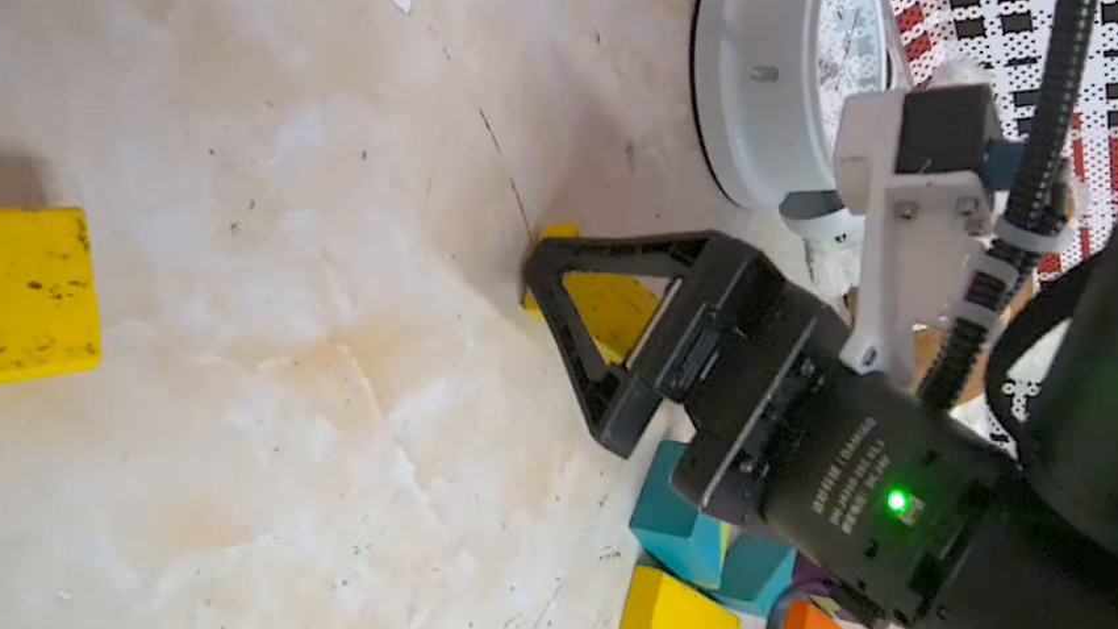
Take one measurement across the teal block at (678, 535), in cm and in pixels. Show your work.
Real size: about 5.6 cm
Edges: (649, 465), (702, 590)
Size in the image = sqrt((702 - 649)^2 + (590 - 465)^2) = 136 px
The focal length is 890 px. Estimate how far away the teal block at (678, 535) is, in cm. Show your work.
Depth = focal length * real size / size in the image = 890 * 5.6 / 136 = 36.6 cm
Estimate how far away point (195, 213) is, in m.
0.206
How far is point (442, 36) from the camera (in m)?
0.268
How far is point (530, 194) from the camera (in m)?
0.308
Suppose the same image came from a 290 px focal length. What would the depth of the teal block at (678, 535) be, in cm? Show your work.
Depth = focal length * real size / size in the image = 290 * 5.6 / 136 = 11.9 cm
